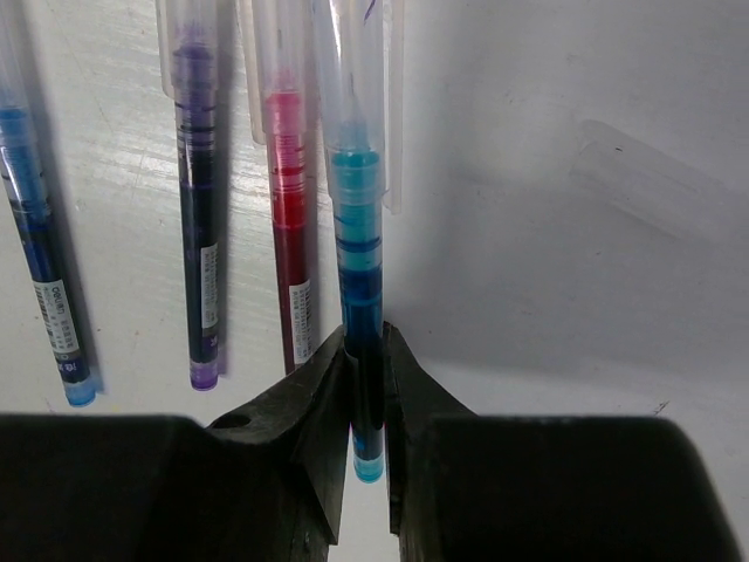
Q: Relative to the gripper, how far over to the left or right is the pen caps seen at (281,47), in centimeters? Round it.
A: 2 centimeters to the left
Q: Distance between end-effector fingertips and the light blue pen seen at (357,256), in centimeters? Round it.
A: 6 centimeters
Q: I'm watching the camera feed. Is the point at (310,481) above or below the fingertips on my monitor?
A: below
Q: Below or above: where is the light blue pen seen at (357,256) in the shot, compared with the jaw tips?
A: above
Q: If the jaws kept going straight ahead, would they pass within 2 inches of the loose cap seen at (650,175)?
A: no
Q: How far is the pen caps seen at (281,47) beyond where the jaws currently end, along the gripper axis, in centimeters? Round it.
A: 3 centimeters
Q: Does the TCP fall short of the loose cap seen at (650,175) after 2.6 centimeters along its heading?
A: no
